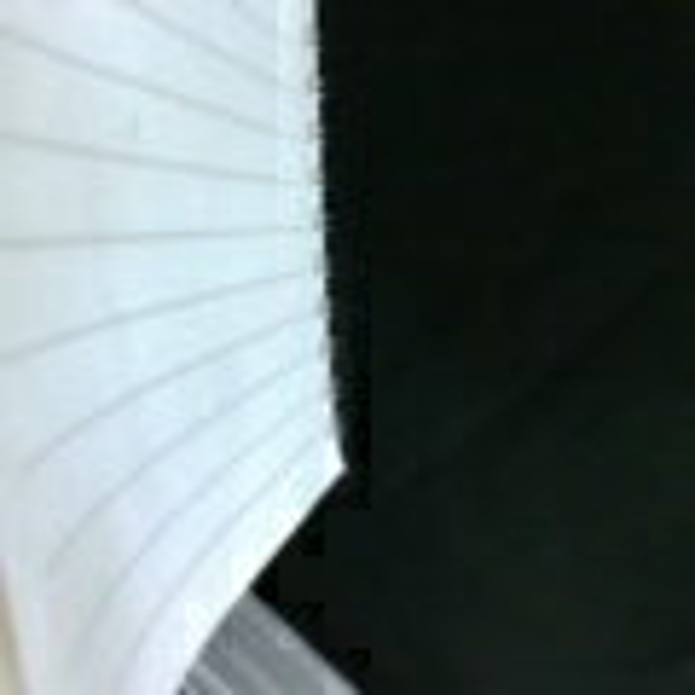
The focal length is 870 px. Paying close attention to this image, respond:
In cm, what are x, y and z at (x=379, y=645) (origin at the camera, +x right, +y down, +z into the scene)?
(0.2, 19.7, 64.2)

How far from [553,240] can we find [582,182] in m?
0.04

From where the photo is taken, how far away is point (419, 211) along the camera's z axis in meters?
0.50

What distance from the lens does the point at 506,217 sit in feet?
1.59

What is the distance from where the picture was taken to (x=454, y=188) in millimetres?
486

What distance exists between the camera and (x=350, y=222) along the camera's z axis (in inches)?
20.03

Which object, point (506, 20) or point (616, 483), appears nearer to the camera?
point (506, 20)

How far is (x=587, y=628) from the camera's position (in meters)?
0.60

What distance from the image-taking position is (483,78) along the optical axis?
458 mm

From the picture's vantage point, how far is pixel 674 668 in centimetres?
59.0

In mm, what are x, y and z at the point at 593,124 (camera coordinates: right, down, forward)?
(112, -129, 453)

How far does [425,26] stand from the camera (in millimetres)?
456

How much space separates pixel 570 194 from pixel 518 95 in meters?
0.06

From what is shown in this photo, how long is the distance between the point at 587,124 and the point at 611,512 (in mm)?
239

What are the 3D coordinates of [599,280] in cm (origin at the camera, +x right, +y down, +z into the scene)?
(12.3, -5.2, 48.6)

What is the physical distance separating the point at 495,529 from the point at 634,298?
185mm

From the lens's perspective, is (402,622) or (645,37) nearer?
(645,37)

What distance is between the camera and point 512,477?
0.56 meters

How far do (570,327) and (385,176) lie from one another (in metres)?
0.14

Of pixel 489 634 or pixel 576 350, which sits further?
pixel 489 634

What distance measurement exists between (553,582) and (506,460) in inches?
3.80
